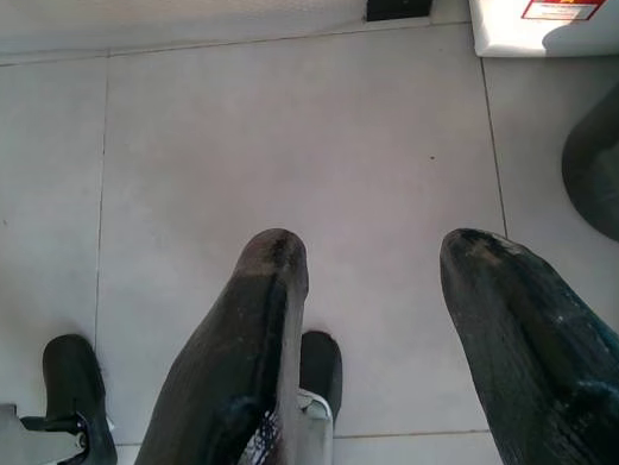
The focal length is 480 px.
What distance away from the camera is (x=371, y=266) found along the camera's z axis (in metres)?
0.666

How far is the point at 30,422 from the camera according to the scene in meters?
0.557

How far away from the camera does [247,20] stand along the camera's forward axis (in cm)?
71.6

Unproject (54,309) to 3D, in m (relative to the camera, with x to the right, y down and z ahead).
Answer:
(-0.372, 0.112, 0.697)

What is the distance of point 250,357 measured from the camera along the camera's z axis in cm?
6.3

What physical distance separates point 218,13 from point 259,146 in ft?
0.678

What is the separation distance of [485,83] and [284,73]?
306 millimetres

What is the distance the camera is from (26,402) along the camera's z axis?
68.1 cm

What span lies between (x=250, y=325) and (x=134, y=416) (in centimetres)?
68.0

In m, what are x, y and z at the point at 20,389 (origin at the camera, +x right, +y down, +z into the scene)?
(-0.410, 0.222, 0.685)

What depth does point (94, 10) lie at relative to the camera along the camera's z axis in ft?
2.214

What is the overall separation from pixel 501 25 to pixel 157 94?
0.515 meters

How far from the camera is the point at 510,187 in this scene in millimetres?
661

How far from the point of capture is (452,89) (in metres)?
0.690

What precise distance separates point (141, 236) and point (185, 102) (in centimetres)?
21.7

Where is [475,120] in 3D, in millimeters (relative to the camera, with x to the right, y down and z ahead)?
(246, -165, 680)

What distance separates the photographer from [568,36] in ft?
1.966

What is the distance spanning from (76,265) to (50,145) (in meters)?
0.200
